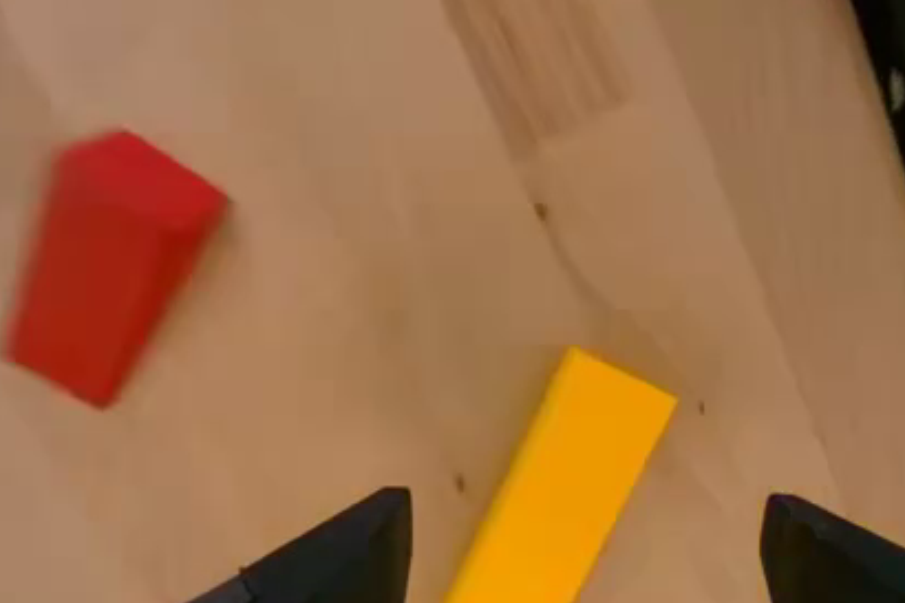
Input: Suppose the red block at <111, 261> leans over sideways onto the yellow block at <555, 515>. Which side of the red block at <111, 261> should be propped, left or right, camera's view?
Output: right
Input: Which is safer from a crop that removes the top part of the photo, the red block at <111, 261> or the yellow block at <555, 515>?
Output: the yellow block
Input: To close the gap between the yellow block at <555, 515> and the red block at <111, 261> by moving only the yellow block at <555, 515>, which way should the arm slide it in the image, right or left?
Output: left
